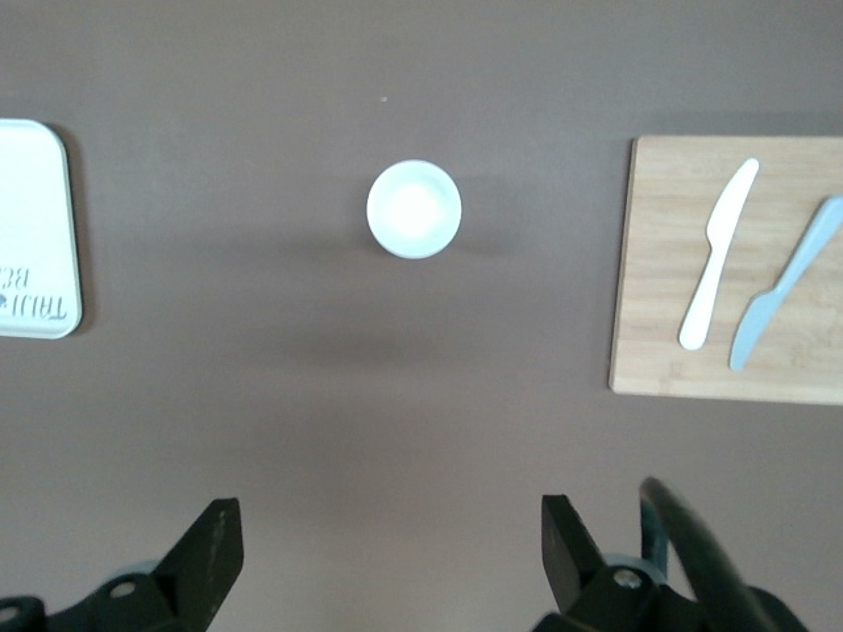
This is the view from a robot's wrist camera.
How should I move — left/right, up/down — so the gripper aims at the white knife located at (718, 254), in m?
0.277 m right / 0.082 m up
What's the depth of the white knife located at (718, 254) in this frame, in m?
0.454 m
